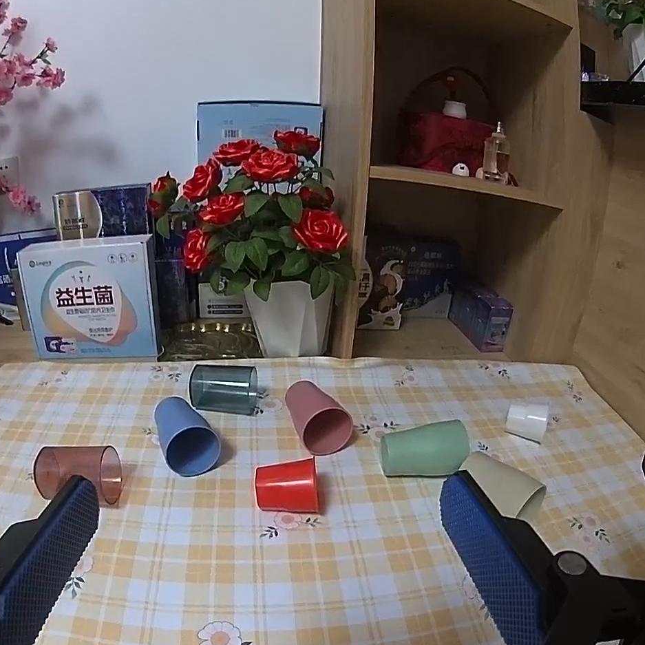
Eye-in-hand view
Suppose the green cup near (423, 447) and the red cup near (287, 485) swapped spots. In the image, which side of the green cup near (423, 447) would the red cup near (287, 485) then be on: right or left?
A) right B) left
Answer:
A
Which way, right or left, should the white cup near (527, 422) be pushed, as seen from the camera, to bring it to the middle of the picture?
A) right B) left
Answer:
B
To set a cup down as far from the white cup near (527, 422) as possible, which side of the image should it go on, left or right?
A) left B) right
Answer:
A
Going sideways from the right border of the picture to the red cup near (287, 485), would the path cross the beige cup near (504, 484)'s horizontal position?
A) no B) yes
Answer:
B
